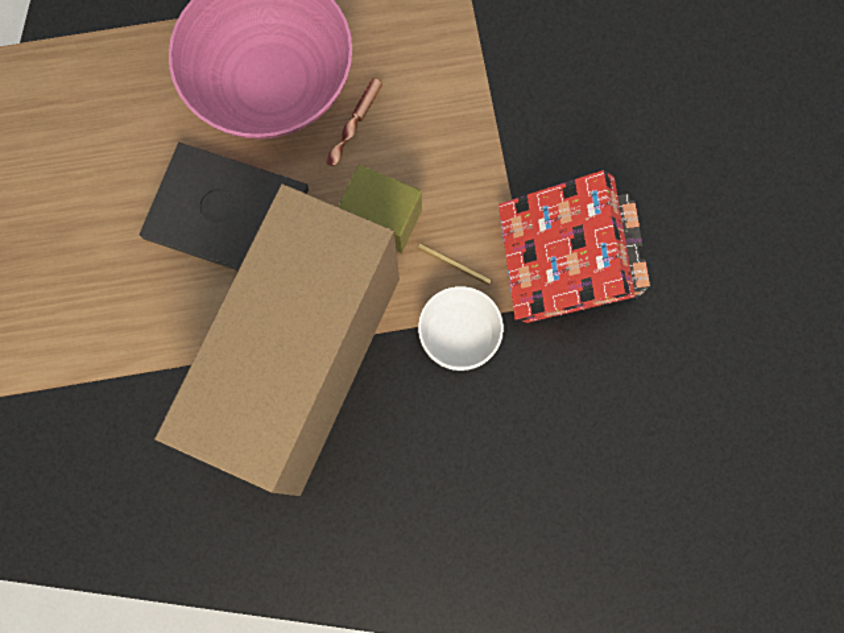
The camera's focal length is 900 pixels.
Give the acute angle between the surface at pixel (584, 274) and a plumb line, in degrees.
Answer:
56
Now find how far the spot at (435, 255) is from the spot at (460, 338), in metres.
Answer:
0.088
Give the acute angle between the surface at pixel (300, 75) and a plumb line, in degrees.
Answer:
89
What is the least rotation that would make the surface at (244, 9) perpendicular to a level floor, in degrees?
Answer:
37
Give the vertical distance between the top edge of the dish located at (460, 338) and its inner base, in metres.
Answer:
0.028
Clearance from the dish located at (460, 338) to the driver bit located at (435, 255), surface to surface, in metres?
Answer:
0.023
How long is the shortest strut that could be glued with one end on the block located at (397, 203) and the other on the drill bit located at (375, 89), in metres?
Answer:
0.033
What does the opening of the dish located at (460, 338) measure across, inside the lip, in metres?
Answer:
0.077
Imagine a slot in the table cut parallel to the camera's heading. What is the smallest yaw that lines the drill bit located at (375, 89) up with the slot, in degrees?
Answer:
28
